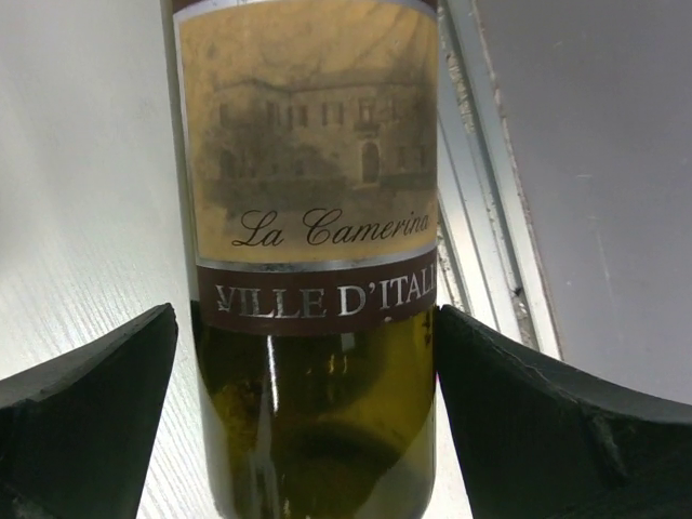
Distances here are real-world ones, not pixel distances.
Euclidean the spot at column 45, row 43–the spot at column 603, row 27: 0.181 m
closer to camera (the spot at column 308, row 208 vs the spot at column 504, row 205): the spot at column 308, row 208
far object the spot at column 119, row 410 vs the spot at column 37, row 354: the spot at column 37, row 354
